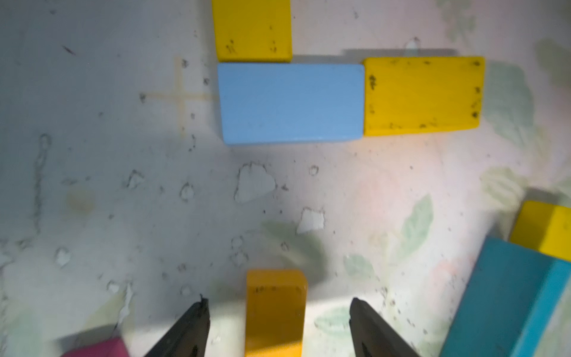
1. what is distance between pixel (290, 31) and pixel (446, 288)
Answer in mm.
158 mm
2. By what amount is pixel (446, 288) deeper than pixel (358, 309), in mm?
39 mm
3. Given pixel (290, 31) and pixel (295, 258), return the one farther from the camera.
Pixel (295, 258)
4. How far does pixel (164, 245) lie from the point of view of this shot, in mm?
96 mm
